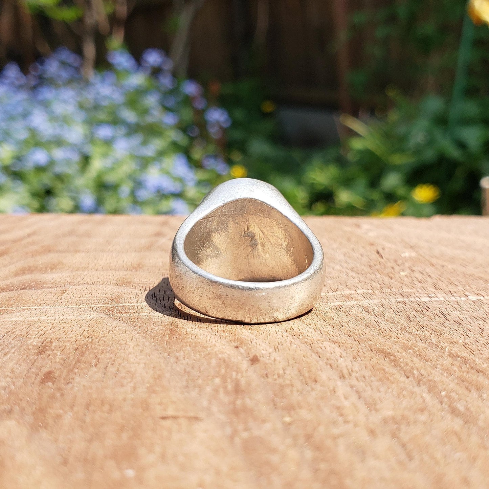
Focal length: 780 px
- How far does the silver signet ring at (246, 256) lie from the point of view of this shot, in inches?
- 4.9 in.
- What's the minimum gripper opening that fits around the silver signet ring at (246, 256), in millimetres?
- 23 mm.
